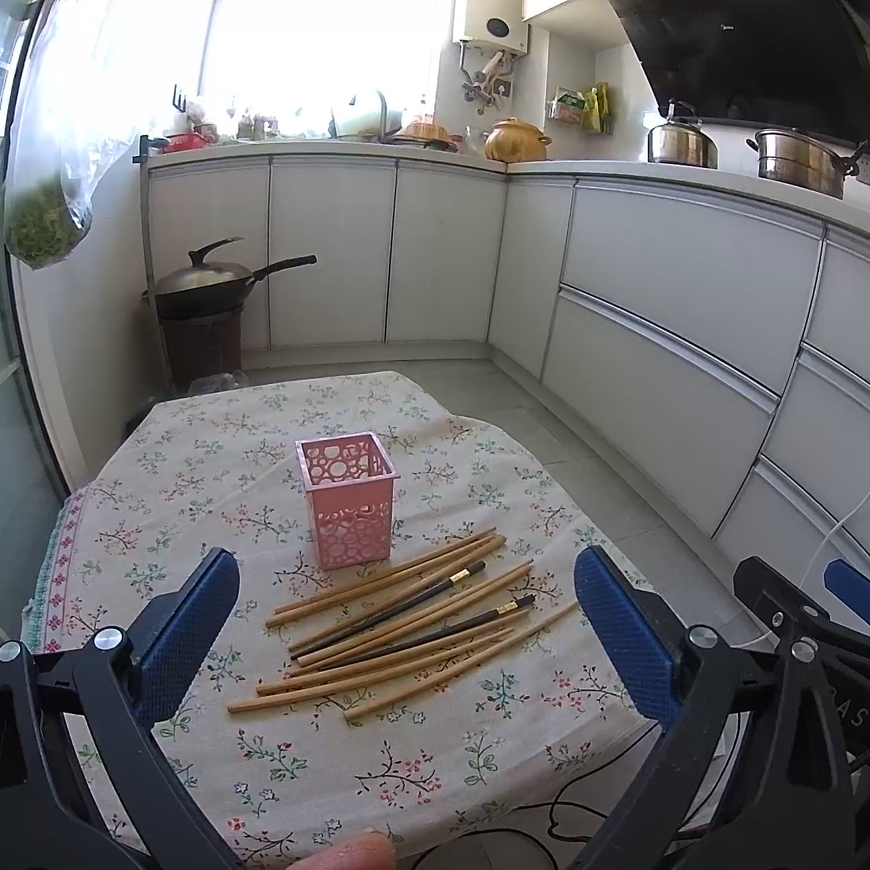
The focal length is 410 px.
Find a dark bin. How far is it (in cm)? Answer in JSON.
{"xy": [202, 348], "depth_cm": 99.3}
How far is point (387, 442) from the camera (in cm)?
54.9
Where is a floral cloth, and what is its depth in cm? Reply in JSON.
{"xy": [275, 756], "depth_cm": 20.8}
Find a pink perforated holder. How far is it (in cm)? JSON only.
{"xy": [351, 499], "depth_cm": 33.1}
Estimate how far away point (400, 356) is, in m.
1.504
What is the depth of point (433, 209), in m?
1.225
